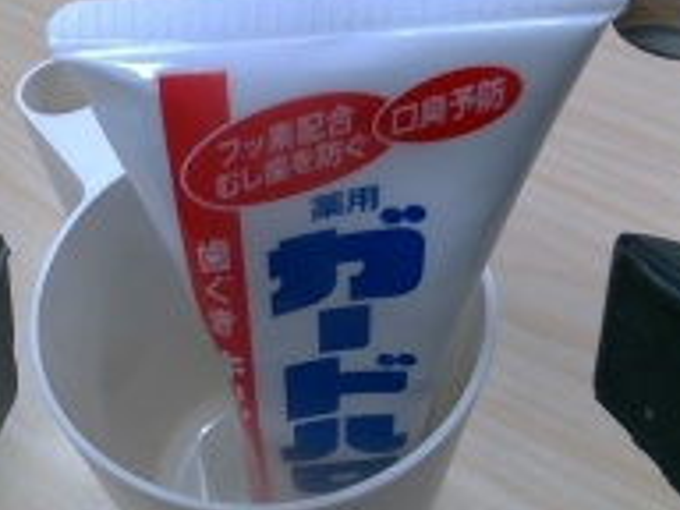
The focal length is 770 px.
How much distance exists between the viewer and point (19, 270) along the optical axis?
0.251 m

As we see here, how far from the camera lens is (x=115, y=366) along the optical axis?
0.160m

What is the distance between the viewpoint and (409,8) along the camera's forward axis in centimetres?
8.1

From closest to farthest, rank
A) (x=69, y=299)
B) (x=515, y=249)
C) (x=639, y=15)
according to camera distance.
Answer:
(x=69, y=299), (x=515, y=249), (x=639, y=15)

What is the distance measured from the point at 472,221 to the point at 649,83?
9.65 inches

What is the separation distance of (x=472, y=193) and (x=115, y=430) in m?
0.104

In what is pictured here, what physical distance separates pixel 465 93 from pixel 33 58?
29.3 cm

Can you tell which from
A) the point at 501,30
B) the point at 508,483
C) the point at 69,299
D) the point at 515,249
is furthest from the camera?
the point at 515,249

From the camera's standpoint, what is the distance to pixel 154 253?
6.06 inches

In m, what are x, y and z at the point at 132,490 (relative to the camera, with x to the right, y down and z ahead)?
(-0.029, 0.033, 0.106)

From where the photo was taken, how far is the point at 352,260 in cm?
9.8

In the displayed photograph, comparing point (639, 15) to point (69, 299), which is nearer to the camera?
point (69, 299)

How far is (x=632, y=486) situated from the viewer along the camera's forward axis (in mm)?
209

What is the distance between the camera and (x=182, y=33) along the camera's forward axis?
0.074 m

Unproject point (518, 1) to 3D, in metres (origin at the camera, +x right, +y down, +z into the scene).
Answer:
(0.018, -0.026, 0.081)

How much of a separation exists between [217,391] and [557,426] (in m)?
0.093

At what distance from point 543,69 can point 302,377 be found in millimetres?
54

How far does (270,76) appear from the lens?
0.080 m

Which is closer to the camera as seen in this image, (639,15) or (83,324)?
(83,324)

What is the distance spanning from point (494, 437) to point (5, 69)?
0.828 ft

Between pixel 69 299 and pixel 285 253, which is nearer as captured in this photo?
pixel 285 253

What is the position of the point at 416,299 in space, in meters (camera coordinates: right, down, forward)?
(0.010, 0.006, 0.104)

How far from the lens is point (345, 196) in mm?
91
